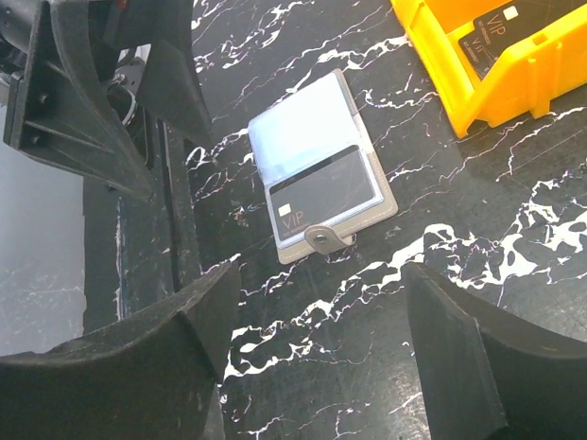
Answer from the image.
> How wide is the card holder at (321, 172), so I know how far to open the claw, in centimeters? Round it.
10 centimeters
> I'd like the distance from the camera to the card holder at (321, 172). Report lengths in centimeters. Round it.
34 centimeters
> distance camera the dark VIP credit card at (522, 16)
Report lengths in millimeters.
309 millimeters
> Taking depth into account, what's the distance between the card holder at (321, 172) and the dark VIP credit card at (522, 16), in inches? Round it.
8 inches
